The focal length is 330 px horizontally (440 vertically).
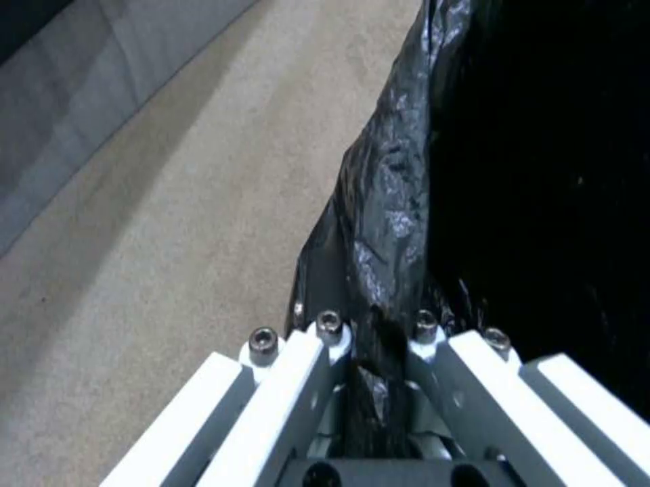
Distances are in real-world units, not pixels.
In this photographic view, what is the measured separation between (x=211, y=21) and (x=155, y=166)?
260 millimetres

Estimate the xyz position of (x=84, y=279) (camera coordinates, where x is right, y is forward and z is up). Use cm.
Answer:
(-32.5, 44.1, -3.7)

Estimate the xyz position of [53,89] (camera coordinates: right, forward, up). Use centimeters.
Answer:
(-36.8, 44.2, 15.6)

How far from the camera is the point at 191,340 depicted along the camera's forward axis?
1.342ft

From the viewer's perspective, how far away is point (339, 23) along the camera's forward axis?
27.37 inches

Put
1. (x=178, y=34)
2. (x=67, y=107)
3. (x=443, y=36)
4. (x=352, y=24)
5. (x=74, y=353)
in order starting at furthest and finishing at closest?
(x=352, y=24)
(x=178, y=34)
(x=67, y=107)
(x=74, y=353)
(x=443, y=36)

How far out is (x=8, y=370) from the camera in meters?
0.39

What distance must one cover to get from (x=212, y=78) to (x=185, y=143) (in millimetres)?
132

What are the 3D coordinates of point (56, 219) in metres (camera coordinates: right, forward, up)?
(-0.395, 0.480, 0.026)

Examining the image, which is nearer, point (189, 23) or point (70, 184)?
point (70, 184)

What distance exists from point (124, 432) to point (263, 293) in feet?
0.63

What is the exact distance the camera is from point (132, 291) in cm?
43.5

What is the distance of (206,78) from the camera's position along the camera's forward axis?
2.023 feet

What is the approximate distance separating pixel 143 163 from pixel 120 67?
116 millimetres

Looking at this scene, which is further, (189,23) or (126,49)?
(189,23)

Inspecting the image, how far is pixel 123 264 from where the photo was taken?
17.73 inches

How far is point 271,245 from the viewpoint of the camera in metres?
0.47

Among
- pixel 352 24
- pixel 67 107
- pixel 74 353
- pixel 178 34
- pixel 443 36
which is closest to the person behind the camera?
pixel 443 36

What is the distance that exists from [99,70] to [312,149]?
0.33 meters

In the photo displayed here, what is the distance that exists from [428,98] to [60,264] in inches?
20.62

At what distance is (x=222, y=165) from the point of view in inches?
20.75

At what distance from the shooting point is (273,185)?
512 millimetres
